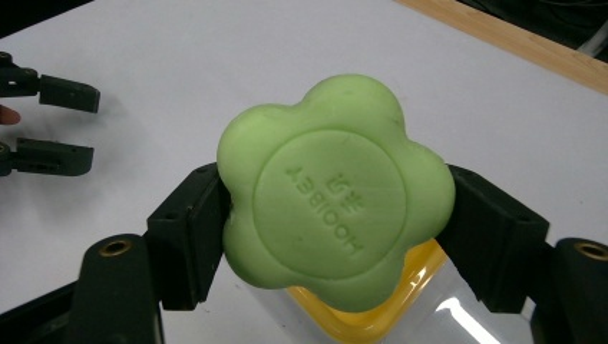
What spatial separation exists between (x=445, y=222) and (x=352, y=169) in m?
0.032

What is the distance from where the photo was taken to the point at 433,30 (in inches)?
12.82

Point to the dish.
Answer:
(373,316)

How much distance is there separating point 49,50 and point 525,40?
0.516 m

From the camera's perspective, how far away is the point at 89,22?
0.360 metres

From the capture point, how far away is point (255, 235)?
0.252 feet

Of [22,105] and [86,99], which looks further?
[22,105]

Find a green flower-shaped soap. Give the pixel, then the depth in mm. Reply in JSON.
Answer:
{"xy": [333, 184], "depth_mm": 73}

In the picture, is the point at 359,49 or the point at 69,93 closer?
the point at 69,93

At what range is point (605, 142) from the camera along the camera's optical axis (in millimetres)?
241

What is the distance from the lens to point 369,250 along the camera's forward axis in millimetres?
75

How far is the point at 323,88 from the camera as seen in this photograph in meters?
0.078

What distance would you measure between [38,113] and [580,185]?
0.450 meters

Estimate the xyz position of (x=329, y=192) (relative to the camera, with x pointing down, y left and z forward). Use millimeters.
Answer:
(5, -6, 73)

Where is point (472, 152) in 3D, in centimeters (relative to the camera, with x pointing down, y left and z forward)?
(-1.5, -13.1, 24.1)

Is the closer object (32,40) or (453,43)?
(453,43)

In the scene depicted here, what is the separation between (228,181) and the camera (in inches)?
3.04

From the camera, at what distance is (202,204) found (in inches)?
2.89
